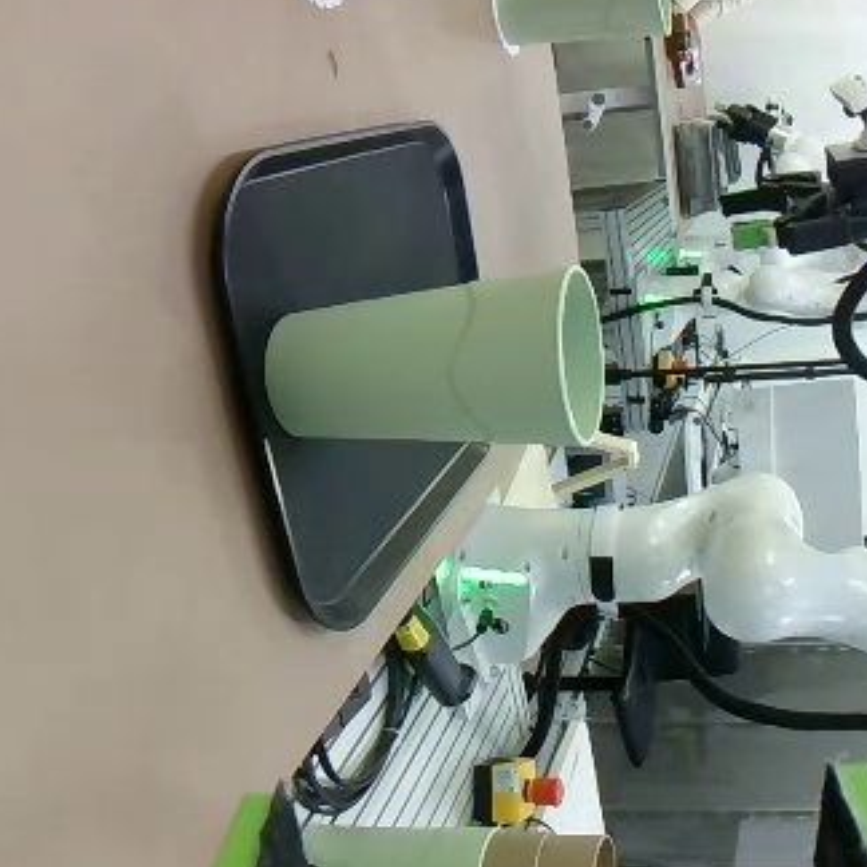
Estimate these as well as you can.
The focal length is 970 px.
<question>What is the length of the mint cup near column 496, row 362 at its widest or tallest, whichever is longer, in cm? A rough figure will do.</question>
<answer>About 17 cm.</answer>
<question>In this image, is the mint cup near column 496, row 362 narrower than 5 cm? Answer yes or no.</question>
<answer>No.</answer>
<question>For this image, determine the depth of the black tray. I need it in cm. A rough figure will do.</question>
<answer>About 55 cm.</answer>
<question>Looking at this photo, what's the depth of the mint cup near column 496, row 362, in cm? A rough figure will do.</question>
<answer>About 42 cm.</answer>
